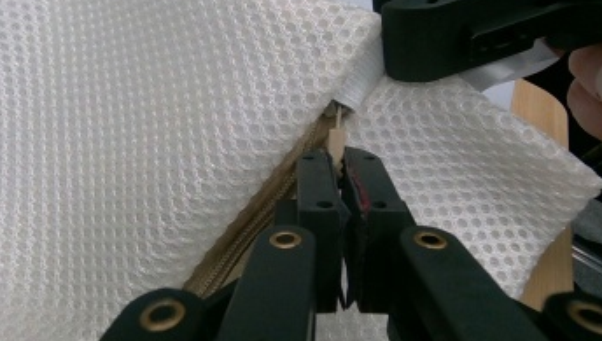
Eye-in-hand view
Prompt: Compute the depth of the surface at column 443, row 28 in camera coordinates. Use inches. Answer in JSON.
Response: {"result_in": 4.1}

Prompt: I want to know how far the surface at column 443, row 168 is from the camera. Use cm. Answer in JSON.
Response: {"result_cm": 13.1}

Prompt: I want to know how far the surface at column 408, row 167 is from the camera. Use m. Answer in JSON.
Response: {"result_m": 0.130}

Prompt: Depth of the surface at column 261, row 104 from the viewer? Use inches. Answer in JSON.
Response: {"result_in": 4.8}

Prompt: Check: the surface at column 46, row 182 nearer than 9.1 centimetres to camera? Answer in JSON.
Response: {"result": false}

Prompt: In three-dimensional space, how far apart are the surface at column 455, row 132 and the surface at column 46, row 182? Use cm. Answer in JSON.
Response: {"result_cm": 14.6}

